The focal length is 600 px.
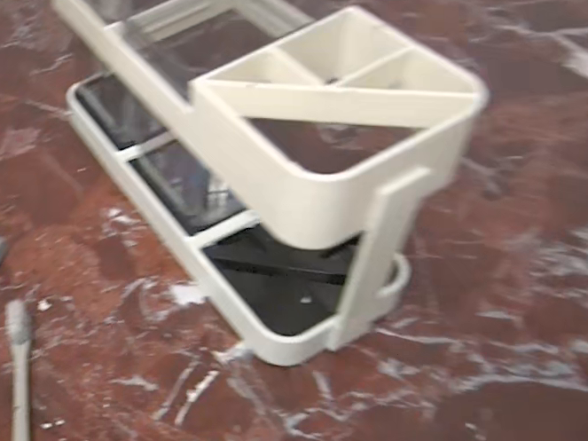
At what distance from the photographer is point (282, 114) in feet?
0.82

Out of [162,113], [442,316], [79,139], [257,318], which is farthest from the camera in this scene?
[79,139]

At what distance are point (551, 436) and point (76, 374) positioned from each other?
0.661 ft

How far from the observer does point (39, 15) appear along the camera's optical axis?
0.48 metres

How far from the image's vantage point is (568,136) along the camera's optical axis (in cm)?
43.0

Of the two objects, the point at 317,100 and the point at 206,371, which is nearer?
the point at 317,100

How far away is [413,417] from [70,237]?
19.0cm

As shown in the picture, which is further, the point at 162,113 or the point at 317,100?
the point at 162,113

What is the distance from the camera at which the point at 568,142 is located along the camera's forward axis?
42.5 centimetres

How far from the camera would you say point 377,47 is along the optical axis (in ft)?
0.93

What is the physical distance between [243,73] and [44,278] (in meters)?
0.15

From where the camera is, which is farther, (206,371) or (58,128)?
(58,128)

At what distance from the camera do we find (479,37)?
1.605ft

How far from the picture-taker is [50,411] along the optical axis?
0.862ft

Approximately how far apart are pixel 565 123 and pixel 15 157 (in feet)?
1.08

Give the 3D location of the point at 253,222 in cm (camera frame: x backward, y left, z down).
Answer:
(-33.5, 2.3, 0.1)

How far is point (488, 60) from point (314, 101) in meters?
0.25

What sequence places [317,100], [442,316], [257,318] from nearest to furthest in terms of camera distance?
[317,100] < [257,318] < [442,316]

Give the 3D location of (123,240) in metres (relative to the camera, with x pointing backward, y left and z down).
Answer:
(-0.336, 0.094, 0.010)

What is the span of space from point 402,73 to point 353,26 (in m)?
0.03

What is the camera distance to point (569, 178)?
0.41 m

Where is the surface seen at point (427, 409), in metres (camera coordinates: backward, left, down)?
(-0.300, -0.053, 0.078)

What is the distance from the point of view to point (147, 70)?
0.28 metres
